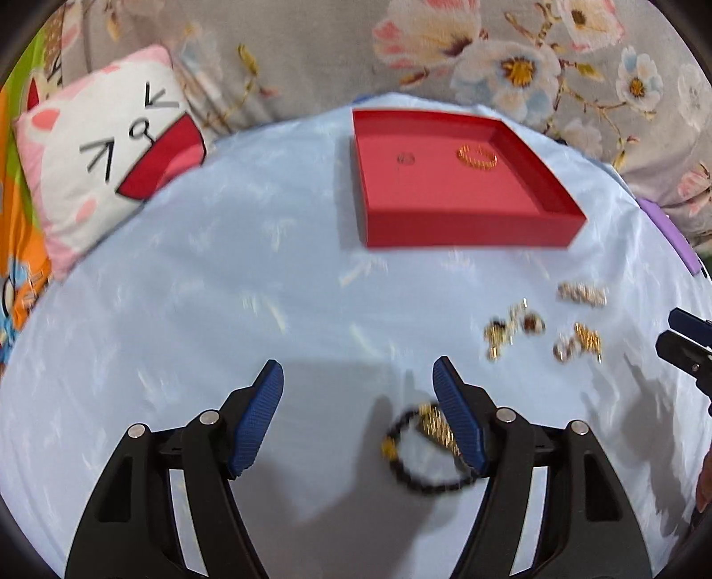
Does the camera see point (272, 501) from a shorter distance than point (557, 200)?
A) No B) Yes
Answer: B
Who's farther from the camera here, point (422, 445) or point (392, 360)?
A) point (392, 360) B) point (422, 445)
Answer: A
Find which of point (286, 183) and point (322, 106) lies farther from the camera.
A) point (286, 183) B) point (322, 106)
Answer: B
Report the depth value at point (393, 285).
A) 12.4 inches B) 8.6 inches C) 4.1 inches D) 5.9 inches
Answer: B
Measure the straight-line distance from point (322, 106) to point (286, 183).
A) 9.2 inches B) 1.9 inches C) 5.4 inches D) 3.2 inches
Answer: A
